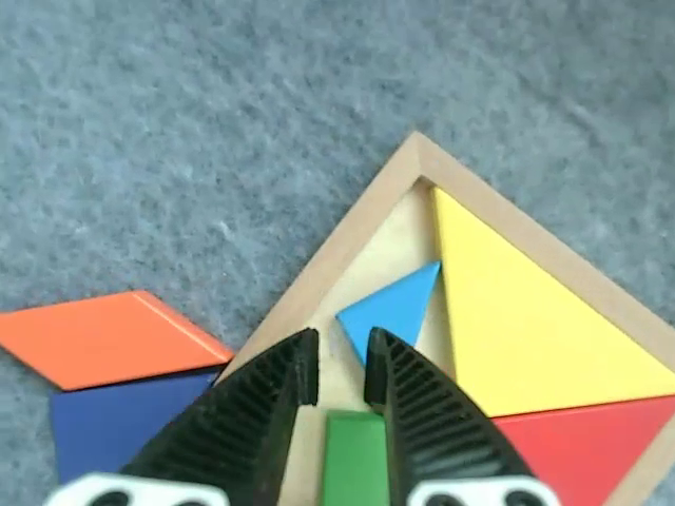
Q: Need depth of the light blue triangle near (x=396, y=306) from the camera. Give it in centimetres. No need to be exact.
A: 14 centimetres
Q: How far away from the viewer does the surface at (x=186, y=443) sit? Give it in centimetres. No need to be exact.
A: 8 centimetres
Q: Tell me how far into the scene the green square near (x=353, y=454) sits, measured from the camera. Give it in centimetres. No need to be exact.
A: 14 centimetres
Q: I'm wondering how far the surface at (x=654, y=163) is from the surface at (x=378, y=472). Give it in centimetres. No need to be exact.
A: 13 centimetres
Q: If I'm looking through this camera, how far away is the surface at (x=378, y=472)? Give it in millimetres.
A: 137 millimetres
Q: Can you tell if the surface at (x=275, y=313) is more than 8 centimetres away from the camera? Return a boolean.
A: true
